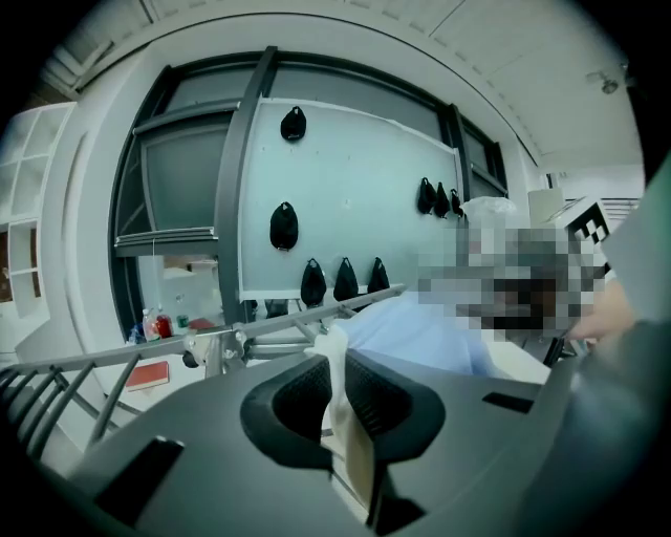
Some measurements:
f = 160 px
> So which is further, the surface at (348,262) or the surface at (404,271)?
the surface at (404,271)
> So which is further, the surface at (222,243) or the surface at (206,203)?
the surface at (206,203)
> What is the depth value of the surface at (387,209)? Report lengths in centimetres. Roughly is fine.
95cm
> Checking: how far is the surface at (211,214) from my camera right now? Report lengths in centimetres. Roughly is fine.
79cm
> What distance separates the surface at (387,209) from the surface at (206,203)? Report lengths in centimetres. Roughly is fine.
114cm
> Checking: how far is the surface at (301,260) from my camera right now? Report lengths in centimetres. Roughly is fine.
87cm
